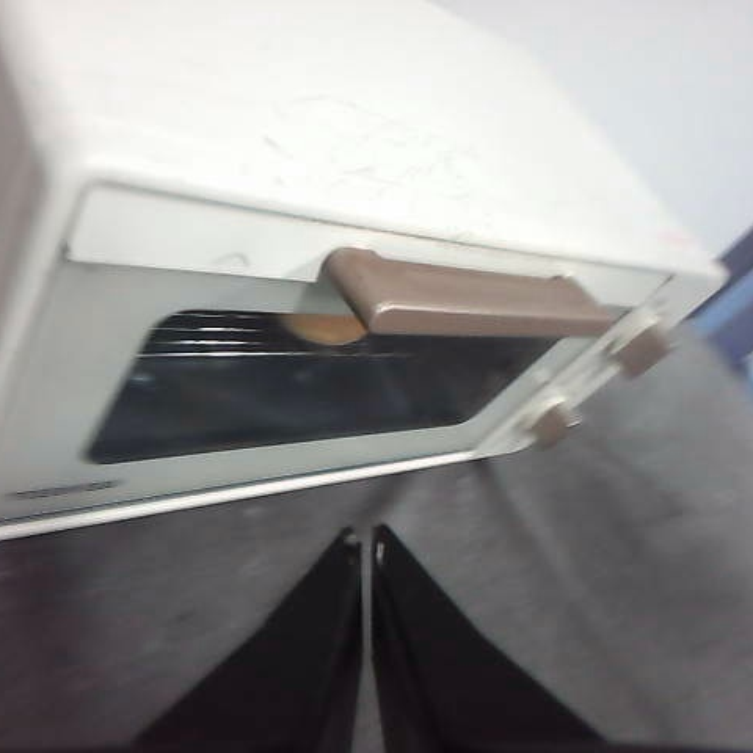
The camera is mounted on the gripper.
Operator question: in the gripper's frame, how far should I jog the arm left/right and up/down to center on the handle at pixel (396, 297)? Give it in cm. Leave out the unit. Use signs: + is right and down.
0.8, -2.1
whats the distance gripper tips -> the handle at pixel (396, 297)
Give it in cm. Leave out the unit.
9.1
